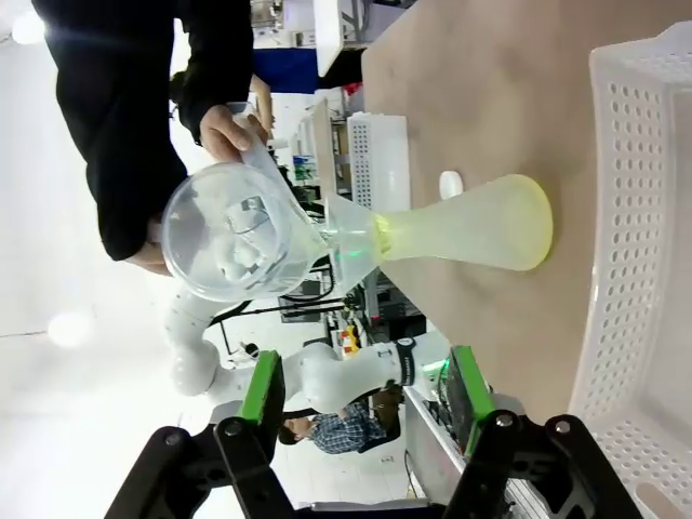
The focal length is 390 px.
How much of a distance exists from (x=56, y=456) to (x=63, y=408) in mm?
863

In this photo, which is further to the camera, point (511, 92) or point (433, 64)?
point (433, 64)

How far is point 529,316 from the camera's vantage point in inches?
16.57

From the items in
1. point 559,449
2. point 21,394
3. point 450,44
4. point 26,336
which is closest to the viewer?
point 559,449

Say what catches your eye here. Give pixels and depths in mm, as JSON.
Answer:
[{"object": "flask", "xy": [465, 224], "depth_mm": 356}]

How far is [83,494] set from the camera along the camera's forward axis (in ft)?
8.485

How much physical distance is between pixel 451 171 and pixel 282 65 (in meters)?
1.601

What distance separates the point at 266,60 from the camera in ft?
5.799

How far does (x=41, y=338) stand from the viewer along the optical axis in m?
4.230

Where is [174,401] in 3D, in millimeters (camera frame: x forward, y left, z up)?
(3934, 1958, -1528)

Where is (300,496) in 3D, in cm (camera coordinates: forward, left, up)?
(287.0, 40.3, -193.4)

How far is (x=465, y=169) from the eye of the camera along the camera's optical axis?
52.7cm

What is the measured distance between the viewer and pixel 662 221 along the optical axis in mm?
212

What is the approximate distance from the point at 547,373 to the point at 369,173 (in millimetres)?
658

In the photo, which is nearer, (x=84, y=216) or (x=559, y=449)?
(x=559, y=449)

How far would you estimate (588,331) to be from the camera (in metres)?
0.229

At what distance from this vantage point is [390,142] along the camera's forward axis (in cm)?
72.3

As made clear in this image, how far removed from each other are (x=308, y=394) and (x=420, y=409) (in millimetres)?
450
